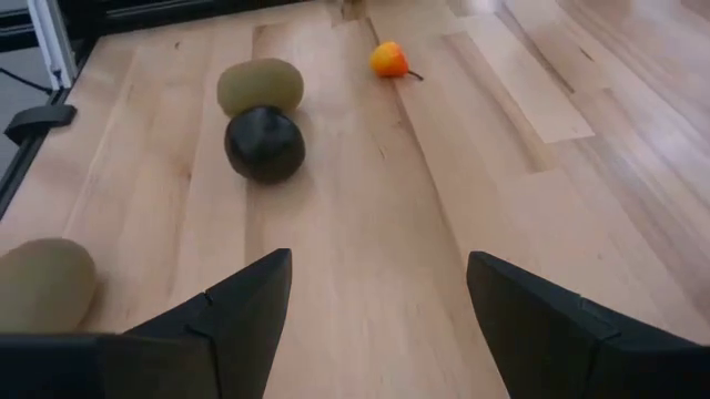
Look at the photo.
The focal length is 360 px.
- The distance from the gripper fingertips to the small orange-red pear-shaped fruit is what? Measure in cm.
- Approximately 26.4 cm.
